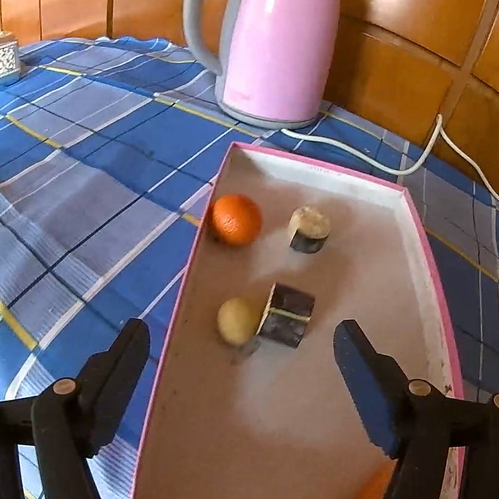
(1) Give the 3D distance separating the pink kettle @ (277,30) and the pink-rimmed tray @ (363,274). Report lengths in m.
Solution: 0.270 m.
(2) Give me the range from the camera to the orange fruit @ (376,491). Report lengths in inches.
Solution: 4.6 in.
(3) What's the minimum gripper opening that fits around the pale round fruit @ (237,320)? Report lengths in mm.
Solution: 24 mm.
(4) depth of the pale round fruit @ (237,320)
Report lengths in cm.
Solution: 17.6 cm.
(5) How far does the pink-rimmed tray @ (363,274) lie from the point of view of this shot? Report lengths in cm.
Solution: 24.3 cm.
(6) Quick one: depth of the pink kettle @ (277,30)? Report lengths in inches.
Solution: 11.5 in.
